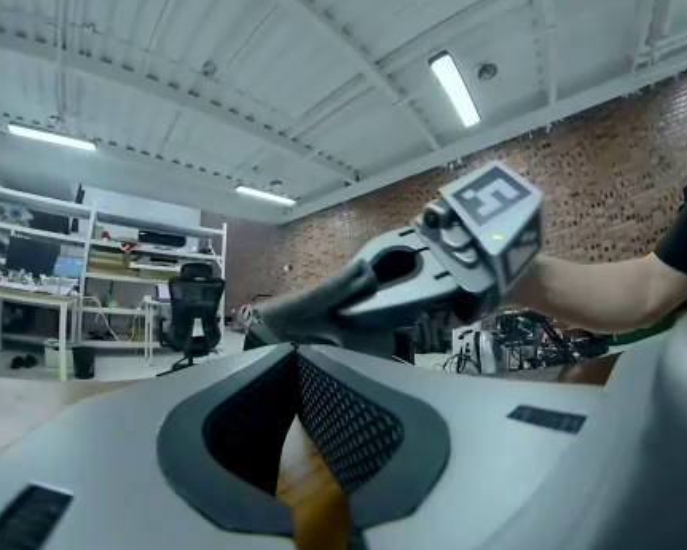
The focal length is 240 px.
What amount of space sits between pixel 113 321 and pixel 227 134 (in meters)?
3.66

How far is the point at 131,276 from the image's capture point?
2318 millimetres

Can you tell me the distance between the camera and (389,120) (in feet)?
8.57

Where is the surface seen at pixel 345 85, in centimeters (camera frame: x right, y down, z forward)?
(8.5, -188.4, 196.5)

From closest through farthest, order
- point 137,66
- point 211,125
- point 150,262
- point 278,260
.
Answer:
point 137,66, point 211,125, point 150,262, point 278,260

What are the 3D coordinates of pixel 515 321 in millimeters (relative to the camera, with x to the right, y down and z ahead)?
(2040, 609, 2698)

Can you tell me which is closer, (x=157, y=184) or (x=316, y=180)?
(x=157, y=184)

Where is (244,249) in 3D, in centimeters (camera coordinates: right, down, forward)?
(-260.7, -62.4, 601.2)

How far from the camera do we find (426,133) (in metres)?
2.73

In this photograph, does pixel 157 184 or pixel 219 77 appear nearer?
pixel 219 77

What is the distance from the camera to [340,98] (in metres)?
2.14

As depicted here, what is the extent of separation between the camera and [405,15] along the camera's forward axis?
123.2 cm

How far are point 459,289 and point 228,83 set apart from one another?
2.64 m

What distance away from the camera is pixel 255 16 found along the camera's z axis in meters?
1.06

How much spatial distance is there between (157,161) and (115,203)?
81.56 inches

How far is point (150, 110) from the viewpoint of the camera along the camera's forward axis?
5.637 feet

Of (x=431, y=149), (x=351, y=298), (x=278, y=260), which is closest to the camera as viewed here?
(x=351, y=298)

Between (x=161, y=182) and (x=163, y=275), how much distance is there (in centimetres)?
161.7

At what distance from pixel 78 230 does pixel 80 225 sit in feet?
0.38

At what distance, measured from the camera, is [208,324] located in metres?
1.96

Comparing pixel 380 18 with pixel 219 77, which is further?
pixel 219 77

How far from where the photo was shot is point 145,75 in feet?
4.15

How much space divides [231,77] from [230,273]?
219.60 inches
